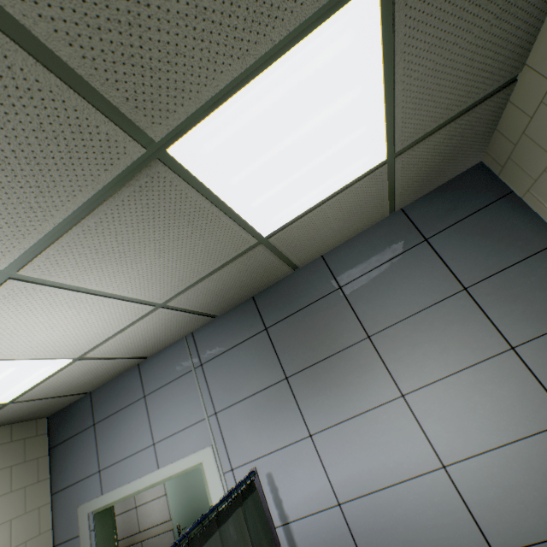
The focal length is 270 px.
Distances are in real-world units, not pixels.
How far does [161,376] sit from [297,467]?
1688 millimetres

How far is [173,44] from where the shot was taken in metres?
0.84

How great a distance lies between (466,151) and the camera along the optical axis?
6.78ft

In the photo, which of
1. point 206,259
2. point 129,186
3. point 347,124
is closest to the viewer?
point 129,186

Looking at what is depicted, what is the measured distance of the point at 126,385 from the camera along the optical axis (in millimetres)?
3180

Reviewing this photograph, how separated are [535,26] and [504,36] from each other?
7.1 inches

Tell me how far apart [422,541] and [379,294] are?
1.70 meters

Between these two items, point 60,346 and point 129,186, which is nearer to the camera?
point 129,186

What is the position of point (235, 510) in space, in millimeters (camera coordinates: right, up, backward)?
(-245, -1527, -1761)

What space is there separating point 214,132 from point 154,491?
787cm

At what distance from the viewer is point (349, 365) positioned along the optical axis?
7.51ft

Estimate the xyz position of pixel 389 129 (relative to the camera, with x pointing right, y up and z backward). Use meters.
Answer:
(0.66, 0.82, -1.55)

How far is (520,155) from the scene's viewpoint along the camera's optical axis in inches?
74.7

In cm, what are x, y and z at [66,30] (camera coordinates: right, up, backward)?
(-55, 65, -73)

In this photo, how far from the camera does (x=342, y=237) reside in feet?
8.11

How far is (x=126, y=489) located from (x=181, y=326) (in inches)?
70.5

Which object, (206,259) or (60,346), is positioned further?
(60,346)

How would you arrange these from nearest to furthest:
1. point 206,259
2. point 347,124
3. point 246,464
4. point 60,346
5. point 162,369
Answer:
point 347,124 < point 206,259 < point 60,346 < point 246,464 < point 162,369

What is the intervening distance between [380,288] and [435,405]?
0.94 metres

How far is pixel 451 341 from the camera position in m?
2.05

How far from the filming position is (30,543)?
287 cm

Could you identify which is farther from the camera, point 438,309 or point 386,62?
point 438,309

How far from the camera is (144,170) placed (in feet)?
3.81
